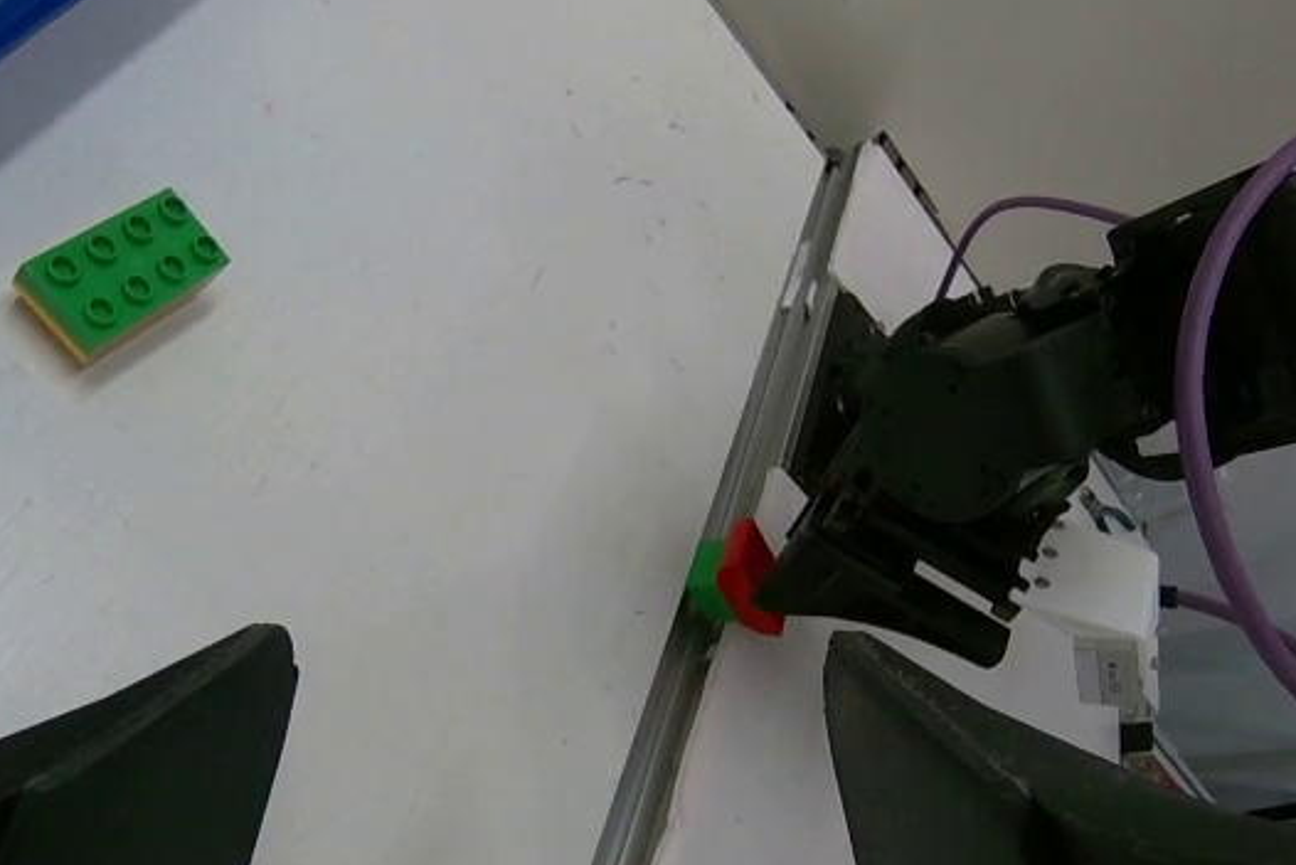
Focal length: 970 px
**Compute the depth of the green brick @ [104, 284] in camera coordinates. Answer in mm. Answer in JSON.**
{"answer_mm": 312}

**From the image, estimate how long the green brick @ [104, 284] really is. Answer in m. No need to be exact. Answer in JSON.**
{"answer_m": 0.06}

